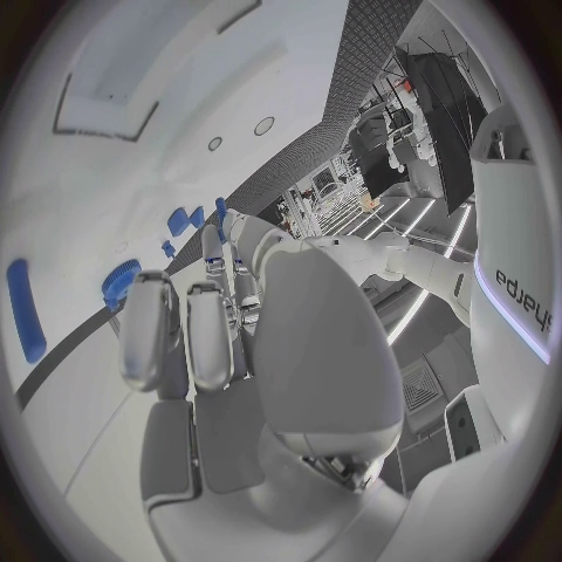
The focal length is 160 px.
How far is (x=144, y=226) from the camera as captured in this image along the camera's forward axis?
117 millimetres

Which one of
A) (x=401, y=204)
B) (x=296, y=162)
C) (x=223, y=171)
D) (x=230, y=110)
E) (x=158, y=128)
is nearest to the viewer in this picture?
(x=158, y=128)

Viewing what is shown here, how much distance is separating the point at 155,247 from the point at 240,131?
0.529ft

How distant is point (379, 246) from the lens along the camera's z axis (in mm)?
369

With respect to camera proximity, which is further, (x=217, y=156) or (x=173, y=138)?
(x=217, y=156)

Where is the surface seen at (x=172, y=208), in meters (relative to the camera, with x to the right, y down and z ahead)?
(-0.104, -0.058, 0.133)

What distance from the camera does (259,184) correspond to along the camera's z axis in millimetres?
303

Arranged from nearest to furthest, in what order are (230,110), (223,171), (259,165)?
(230,110)
(223,171)
(259,165)

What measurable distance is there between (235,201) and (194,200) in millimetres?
160

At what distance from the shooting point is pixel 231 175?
170mm

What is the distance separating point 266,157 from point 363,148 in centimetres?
217.5

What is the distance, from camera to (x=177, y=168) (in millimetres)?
91

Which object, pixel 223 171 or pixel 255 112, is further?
pixel 223 171

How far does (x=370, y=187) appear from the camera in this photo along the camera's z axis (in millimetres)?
2707

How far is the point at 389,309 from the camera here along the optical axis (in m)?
3.041

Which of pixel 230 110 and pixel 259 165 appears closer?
pixel 230 110

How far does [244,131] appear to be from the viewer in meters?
0.109

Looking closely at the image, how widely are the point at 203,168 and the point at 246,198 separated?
0.229 m

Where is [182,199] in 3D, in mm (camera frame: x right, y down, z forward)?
(-93, -64, 133)

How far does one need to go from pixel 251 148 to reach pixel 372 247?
1.183 feet

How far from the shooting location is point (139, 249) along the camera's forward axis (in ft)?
0.474

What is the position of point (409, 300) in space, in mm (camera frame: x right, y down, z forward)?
(2966, 357, 2739)

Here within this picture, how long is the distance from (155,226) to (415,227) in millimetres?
4127
